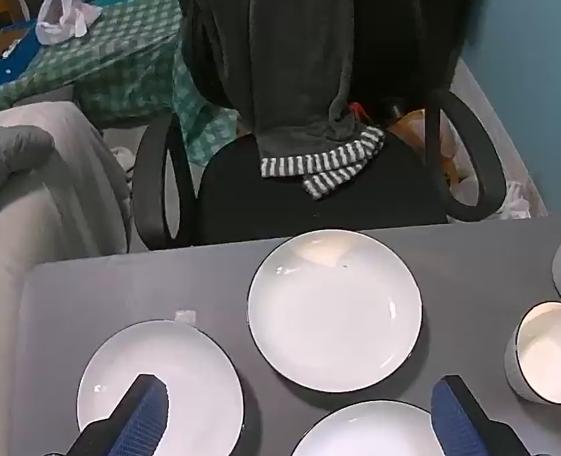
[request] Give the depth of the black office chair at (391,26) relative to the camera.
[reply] 27 in
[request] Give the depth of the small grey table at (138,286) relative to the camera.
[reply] 18 in
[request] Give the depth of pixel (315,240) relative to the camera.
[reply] 17 in
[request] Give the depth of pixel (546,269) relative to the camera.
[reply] 18 in
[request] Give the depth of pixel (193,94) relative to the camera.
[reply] 55 in
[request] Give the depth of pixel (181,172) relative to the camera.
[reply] 31 in
